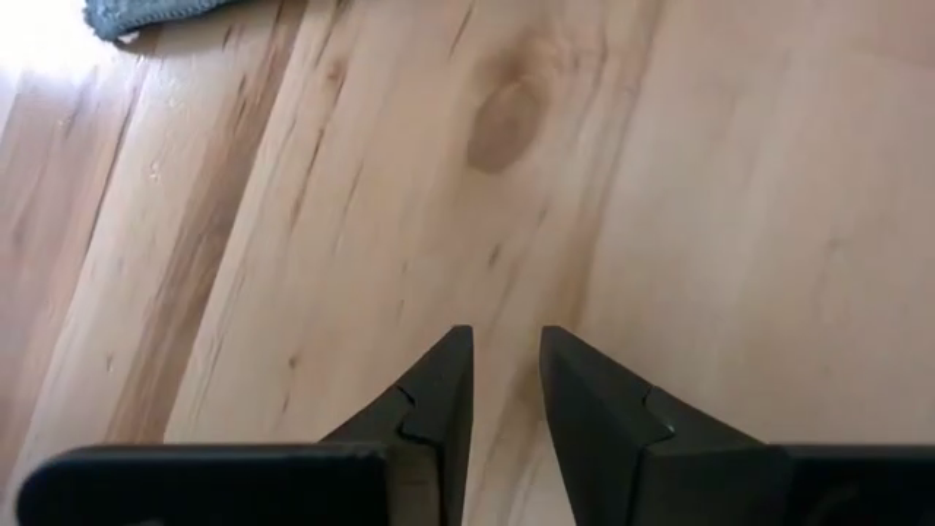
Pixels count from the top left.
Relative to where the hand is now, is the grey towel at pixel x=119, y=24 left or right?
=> left
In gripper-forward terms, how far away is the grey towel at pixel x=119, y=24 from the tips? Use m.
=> 0.059m
